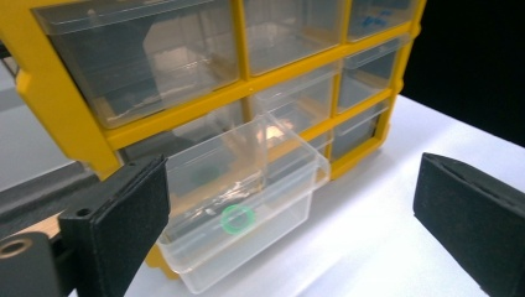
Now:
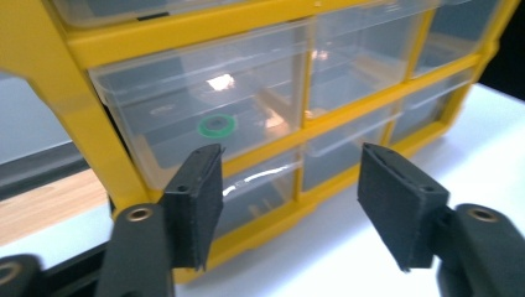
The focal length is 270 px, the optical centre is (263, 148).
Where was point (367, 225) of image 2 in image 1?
[317, 224]
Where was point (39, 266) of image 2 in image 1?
on the gripper
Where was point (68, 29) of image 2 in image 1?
[106, 131]
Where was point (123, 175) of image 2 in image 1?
hidden
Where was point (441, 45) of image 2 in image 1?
[356, 88]
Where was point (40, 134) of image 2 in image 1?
[30, 163]
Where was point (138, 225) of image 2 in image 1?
on the gripper
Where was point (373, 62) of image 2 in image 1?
[303, 109]
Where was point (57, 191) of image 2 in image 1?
hidden
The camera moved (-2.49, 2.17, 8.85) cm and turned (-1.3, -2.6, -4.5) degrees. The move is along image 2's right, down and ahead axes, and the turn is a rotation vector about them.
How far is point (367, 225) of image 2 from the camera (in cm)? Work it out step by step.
Same point in image 1: (317, 224)
Lens distortion: small
With the camera's turn undone = (317, 224) rotated by (1.3, 2.6, 4.5) degrees = (324, 223)
Shift in x = 324 - 367 = -43 px
Pixels from centre = 324 - 263 = 61 px
Depth = (focal length * move right - pixels from centre * move ahead) / shift = (270 * (-2.49) - 61 * 8.85) / (-43) = (-672.3 - 539.85) / (-43) = -1212.15 / (-43) = 28.2 cm
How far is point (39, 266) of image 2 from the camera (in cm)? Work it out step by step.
Same point in image 1: it moves with the camera, so can't triangulate
Estimated depth: about 5.5 cm
